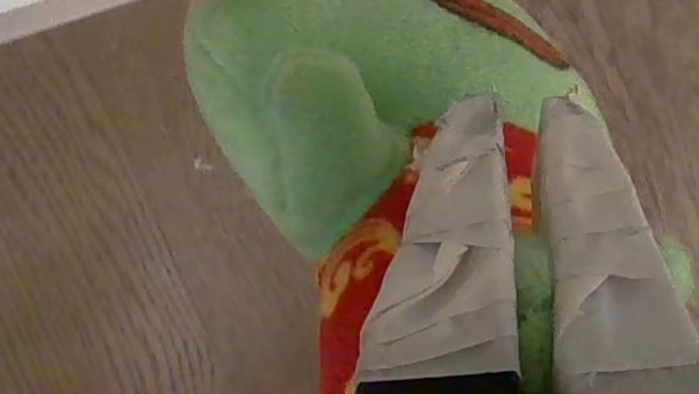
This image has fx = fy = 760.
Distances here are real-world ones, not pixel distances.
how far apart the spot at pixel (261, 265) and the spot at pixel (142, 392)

12.4 cm.

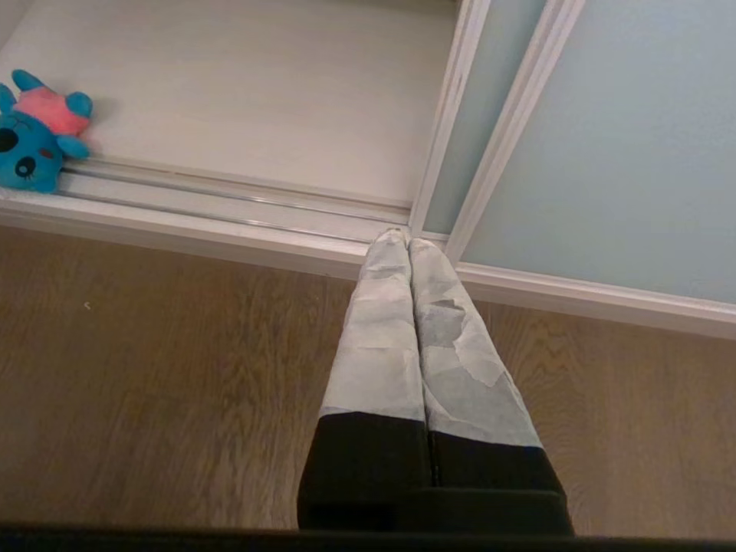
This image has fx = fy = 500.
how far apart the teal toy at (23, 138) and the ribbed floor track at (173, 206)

23.1 cm.

